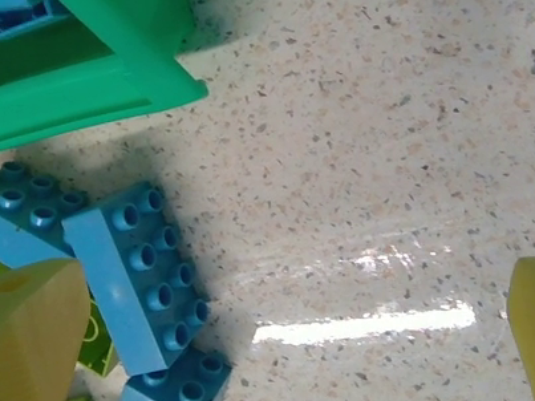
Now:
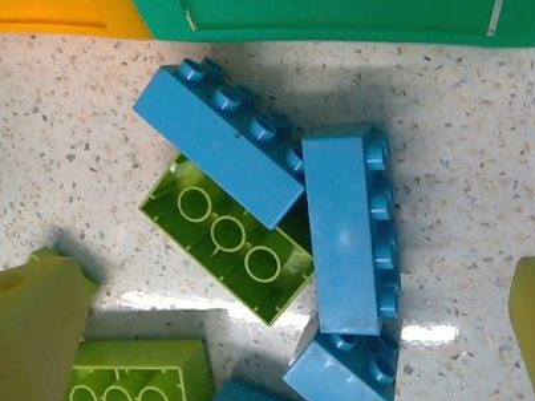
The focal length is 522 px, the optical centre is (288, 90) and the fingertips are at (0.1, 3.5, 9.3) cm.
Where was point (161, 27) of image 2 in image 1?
out of view
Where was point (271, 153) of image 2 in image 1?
[49, 237]
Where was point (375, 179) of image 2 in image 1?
[129, 238]
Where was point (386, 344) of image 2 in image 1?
[205, 367]
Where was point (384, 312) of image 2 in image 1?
[169, 347]
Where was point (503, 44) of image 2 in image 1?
[172, 105]
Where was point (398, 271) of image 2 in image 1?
[205, 301]
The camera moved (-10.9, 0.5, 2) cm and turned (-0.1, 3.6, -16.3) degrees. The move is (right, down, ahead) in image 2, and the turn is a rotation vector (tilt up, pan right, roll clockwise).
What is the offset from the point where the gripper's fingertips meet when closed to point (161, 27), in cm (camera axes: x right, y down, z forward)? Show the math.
In image 1: out of view, so can't triangulate
Estimated depth ≈ 16.4 cm
Right of the camera = (x - centre x) × depth / focal length = (161 - 288) × 16.4 / 522 = -4.0 cm
Down from the camera = (y - centre y) × depth / focal length = (27 - 90) × 16.4 / 522 = -2.0 cm
Offset = (right, down, depth) - fingertips = (-4.0, -2.0, 16.4) - (0.1, 3.5, 9.3) = (-4.1, -5.5, 7.1) cm
Would closing now pinch that exact spot? no
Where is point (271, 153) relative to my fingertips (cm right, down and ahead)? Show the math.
In image 1: (49, 237)
Lens distortion: small
Without the rotation = (49, 237) rotated by (0.1, -3.6, 16.3) degrees = (-25, 161)
Parallax in x = -25 - 271 = -296 px
Pixels from centre = -25 - 288 = -313 px
Depth = (focal length × move right - pixels from centre × move ahead) / parallax = (522 × (-10.9) - (-313) × 2) / (-296) = (-5689.8 - (-626)) / (-296) = -5063.8 / (-296) = 17.1 cm
Right of the camera = (x - centre x) × depth / focal length = (271 - 288) × 17.1 / 522 = -0.6 cm
Down from the camera = (y - centre y) × depth / focal length = (153 - 90) × 17.1 / 522 = 2.1 cm
Offset = (right, down, depth) - fingertips = (-0.6, 2.1, 17.1) - (0.1, 3.5, 9.3) = (-0.7, -1.4, 7.8) cm
Would closing now pinch that exact spot? no
